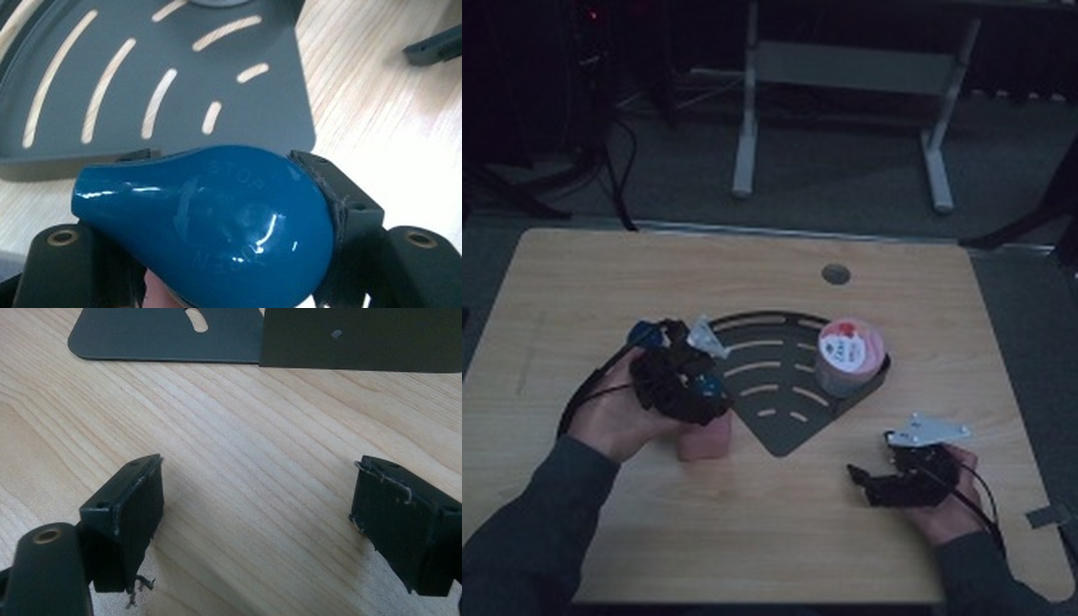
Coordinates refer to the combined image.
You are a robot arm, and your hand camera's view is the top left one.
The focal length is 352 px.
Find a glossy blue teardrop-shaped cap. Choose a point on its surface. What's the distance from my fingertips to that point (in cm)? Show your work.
Where the fingertips would meet: at (217, 191), depth ≈ 11.4 cm
Glossy blue teardrop-shaped cap: at (209, 223), depth ≈ 7.4 cm
Forward = object depth − fingertip depth = 7.4 − 11.4 = -4.0 cm
Right of the fingertips ≈ -0.5 cm
Down from the fingertips ≈ 0.4 cm
Distance = √(forward² + right² + down²) = √((-4.0)² + (-0.5)² + 0.4²) = 4.1 cm
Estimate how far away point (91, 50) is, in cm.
25.7
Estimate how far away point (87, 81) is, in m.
0.250
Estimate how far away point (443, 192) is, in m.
0.220
